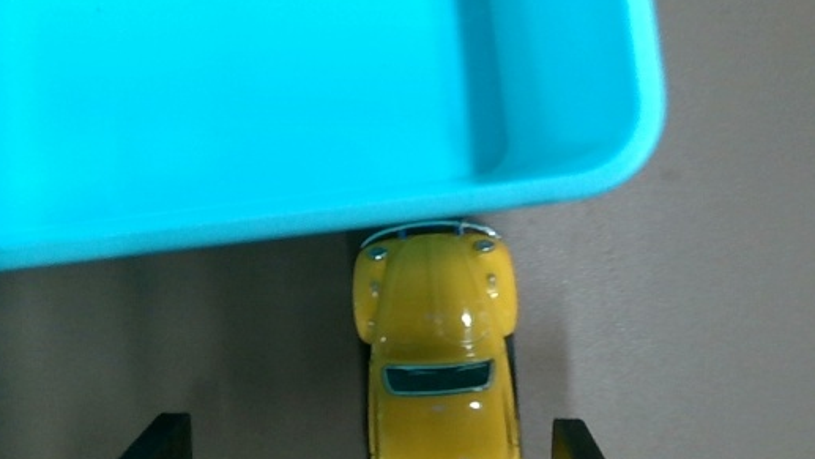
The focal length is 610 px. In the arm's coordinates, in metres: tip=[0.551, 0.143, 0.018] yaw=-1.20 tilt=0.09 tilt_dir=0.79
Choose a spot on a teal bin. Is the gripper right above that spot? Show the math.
Teal bin: at (212, 27)
Going straight down, the gripper lands at: (373, 430)
Error right in the image ~ -0.049 m
Error up in the image ~ 0.116 m
Image right, in the arm's axes = (cos(yaw), sin(yaw)) = (cos(-1.20), sin(-1.20)) = (0.362, -0.932)
Image up, in the arm's axes = (-sin(yaw), cos(yaw)) = (0.932, 0.362)
Move = error right * image right + error up * image up = -0.049 * (0.362, -0.932) + 0.116 * (0.932, 0.362) = (0.090, 0.088) m
Goal = tip + move = (0.551, 0.143) + (0.090, 0.088) = (0.641, 0.231) m
Length of the move = sqrt(0.090**2 + 0.088**2) = 0.126 m
Lined up (within 0.02 m)? 0.126 >= 0.02, so no
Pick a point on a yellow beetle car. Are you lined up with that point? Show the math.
Yellow beetle car: at (435, 303)
Going straight down, the gripper lands at: (373, 430)
Error right in the image ~ 0.017 m
Error up in the image ~ 0.036 m
Image right, in the arm's axes = (cos(yaw), sin(yaw)) = (cos(-1.20), sin(-1.20)) = (0.362, -0.932)
Image up, in the arm's axes = (-sin(yaw), cos(yaw)) = (0.932, 0.362)
Move = error right * image right + error up * image up = 0.017 * (0.362, -0.932) + 0.036 * (0.932, 0.362) = (0.040, -0.003) m
Goal = tip + move = (0.551, 0.143) + (0.040, -0.003) = (0.591, 0.140) m
Length of the move = sqrt(0.040**2 + (-0.003)**2) = 0.040 m
Lined up (within 0.02 m)? 0.040 >= 0.02, so no
